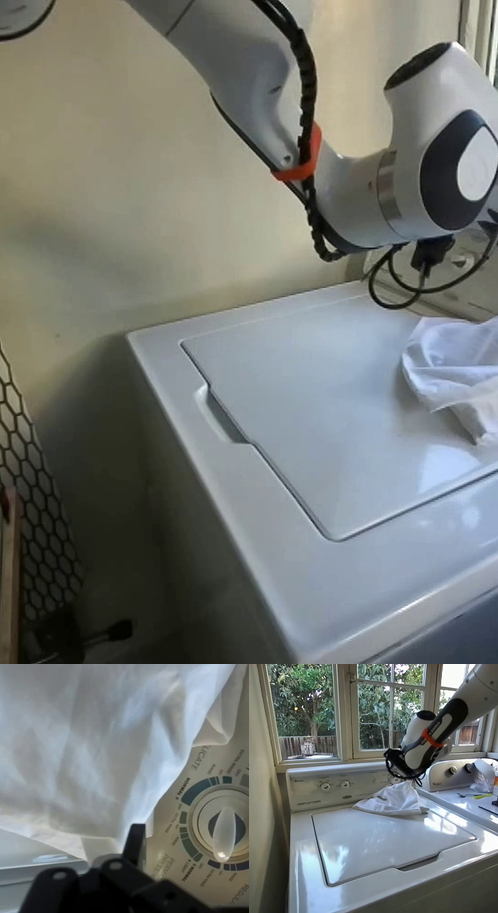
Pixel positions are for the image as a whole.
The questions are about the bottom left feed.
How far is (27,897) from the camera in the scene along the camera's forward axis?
0.100 m

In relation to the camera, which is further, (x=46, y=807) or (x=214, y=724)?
(x=214, y=724)

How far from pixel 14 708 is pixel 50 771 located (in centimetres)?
3.2

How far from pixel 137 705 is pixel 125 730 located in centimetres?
1.4

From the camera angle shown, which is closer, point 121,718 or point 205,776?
point 121,718

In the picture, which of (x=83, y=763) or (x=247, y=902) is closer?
(x=83, y=763)

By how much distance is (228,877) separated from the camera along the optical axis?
0.895 ft

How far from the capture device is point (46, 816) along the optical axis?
156 mm

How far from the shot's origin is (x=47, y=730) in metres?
0.159

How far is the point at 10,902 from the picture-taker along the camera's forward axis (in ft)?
1.162

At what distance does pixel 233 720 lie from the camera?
0.228 meters

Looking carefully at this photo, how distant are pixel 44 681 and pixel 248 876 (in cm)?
22.7

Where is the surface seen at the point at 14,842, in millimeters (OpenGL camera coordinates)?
(-94, -48, -286)

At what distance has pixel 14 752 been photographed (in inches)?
6.10

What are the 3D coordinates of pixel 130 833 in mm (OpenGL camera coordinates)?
(3, -20, -142)

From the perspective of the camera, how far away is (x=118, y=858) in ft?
0.386

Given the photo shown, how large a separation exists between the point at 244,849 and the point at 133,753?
0.505ft
